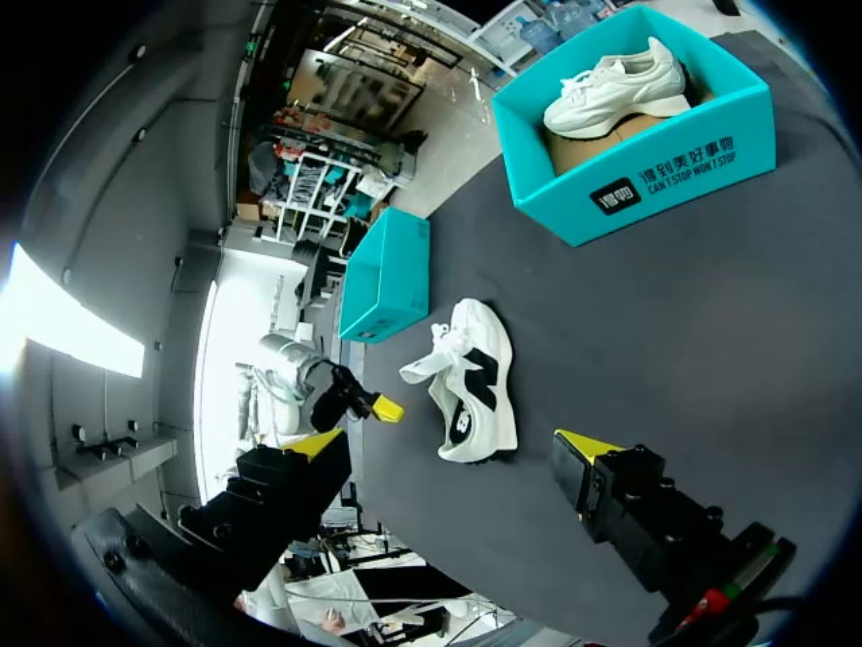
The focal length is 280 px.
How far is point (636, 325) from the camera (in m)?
0.304
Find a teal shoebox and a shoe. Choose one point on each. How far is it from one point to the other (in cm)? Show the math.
Teal shoebox: at (663, 162), depth ≈ 19.9 cm
Shoe: at (468, 363), depth ≈ 43.9 cm
Offset across the image ≈ 30.7 cm
Depth offset = 43.9 - 19.9 = 24.0 cm
Distance = √(offset across the image² + depth offset²) = √(30.7² + 24.0²) = 39.0 cm
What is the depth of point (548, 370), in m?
0.407
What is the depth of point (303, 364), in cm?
45.7
